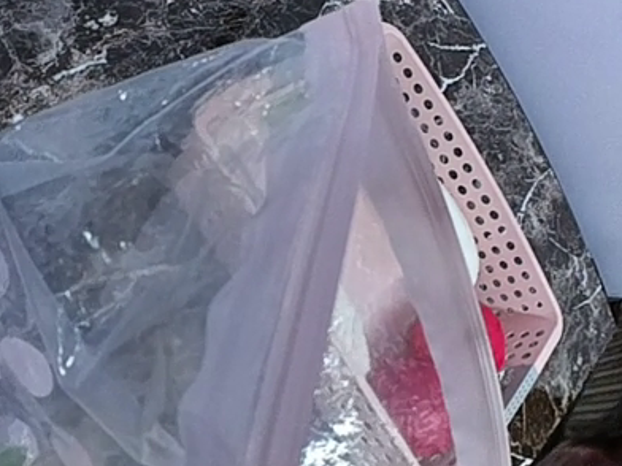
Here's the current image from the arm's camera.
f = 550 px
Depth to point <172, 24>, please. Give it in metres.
Looks like 0.395 metres.
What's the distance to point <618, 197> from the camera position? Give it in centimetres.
I'd estimate 66.1 centimetres.
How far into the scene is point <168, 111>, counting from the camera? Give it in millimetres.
Roughly 349 millimetres.
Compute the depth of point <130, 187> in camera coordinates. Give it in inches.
12.8 inches from the camera.
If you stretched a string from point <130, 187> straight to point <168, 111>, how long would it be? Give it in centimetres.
Just about 6.1 centimetres.
